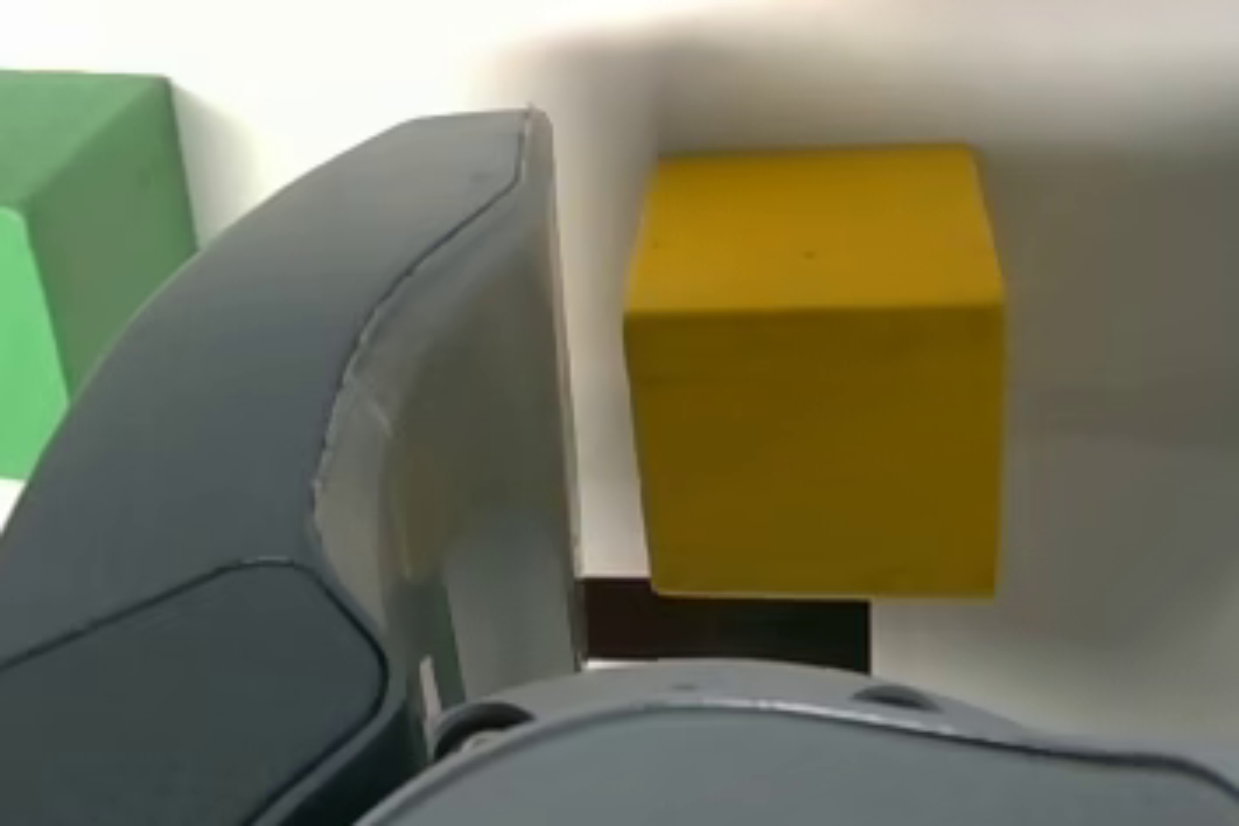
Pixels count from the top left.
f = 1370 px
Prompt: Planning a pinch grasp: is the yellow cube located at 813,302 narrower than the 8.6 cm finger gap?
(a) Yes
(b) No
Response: a

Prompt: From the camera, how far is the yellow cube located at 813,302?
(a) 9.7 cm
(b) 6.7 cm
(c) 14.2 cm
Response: c

